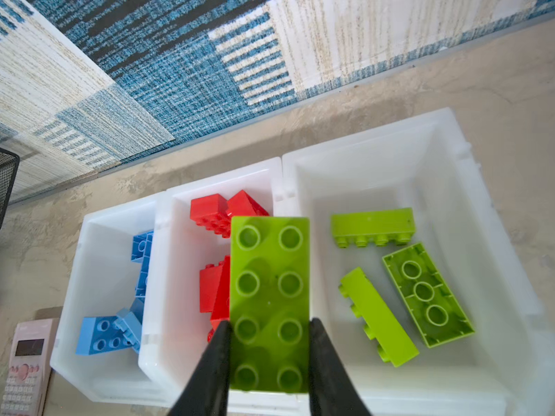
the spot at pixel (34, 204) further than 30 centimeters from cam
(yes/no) Yes
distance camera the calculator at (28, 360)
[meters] 0.309 meters
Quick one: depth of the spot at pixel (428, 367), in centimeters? 18.6 centimeters
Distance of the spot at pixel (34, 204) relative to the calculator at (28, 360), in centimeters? 30.4 centimeters
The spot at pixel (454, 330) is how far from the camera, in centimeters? 17.7 centimeters
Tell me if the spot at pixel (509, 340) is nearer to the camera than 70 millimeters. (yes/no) No
